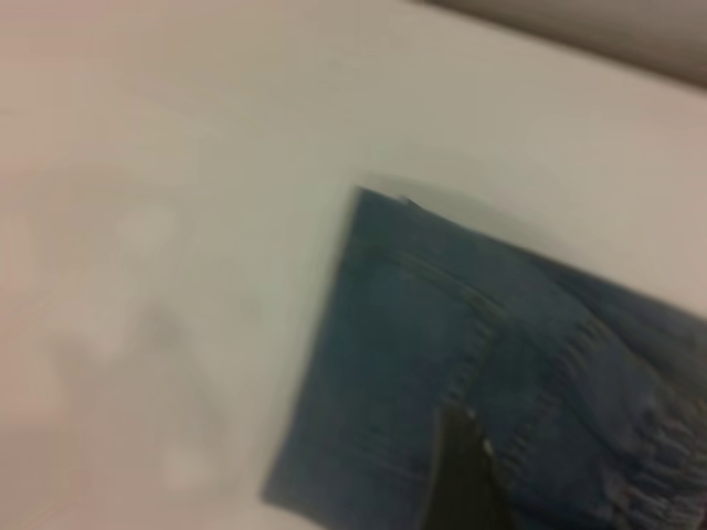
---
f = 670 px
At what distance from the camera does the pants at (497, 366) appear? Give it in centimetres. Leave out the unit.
41.3

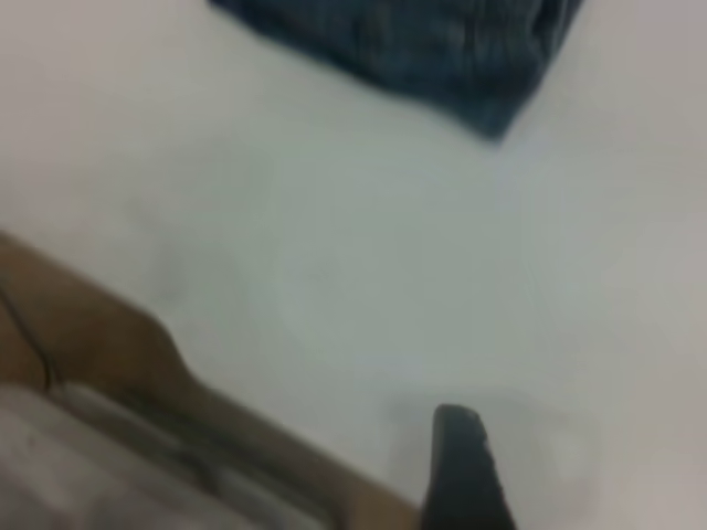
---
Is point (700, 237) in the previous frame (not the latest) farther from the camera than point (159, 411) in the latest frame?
no

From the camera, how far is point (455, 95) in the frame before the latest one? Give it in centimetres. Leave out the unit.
44.5

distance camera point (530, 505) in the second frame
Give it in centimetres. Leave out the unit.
46.1

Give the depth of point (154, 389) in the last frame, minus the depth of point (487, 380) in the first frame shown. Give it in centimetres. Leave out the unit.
6.8

